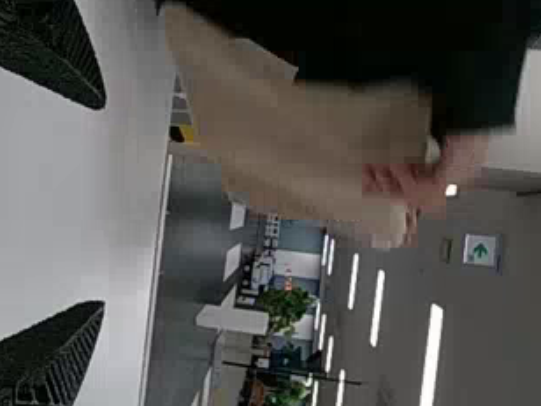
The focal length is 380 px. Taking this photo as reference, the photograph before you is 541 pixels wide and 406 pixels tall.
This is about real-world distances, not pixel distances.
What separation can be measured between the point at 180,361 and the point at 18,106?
4.391 m

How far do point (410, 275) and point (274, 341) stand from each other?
485.2cm

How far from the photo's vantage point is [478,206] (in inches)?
135.89

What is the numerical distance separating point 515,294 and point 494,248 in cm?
37.3

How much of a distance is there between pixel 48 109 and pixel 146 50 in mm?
230

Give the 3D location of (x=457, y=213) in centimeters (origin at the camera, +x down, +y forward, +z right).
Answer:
(10.7, 386.6, 187.2)

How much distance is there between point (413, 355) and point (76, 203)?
196.62 inches

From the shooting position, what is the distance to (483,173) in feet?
7.284

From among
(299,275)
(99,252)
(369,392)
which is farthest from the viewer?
(299,275)

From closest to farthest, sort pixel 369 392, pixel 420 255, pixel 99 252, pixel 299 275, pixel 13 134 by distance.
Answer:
pixel 13 134, pixel 99 252, pixel 420 255, pixel 369 392, pixel 299 275

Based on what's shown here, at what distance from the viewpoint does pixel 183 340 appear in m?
4.281

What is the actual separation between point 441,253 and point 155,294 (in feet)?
9.654

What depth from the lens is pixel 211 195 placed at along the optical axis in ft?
16.225

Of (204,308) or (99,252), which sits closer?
(99,252)

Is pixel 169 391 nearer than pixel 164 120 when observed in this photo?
No

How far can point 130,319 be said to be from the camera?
558mm

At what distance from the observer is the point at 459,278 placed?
364.1 cm

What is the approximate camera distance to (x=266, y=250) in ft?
33.711

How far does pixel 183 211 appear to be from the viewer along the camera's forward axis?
12.206 ft

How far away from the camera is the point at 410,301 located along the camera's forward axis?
16.348 feet

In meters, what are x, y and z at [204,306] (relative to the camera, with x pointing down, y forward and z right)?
(1.433, 5.217, -0.911)

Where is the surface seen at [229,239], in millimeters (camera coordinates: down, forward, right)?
(658, 6751, -737)
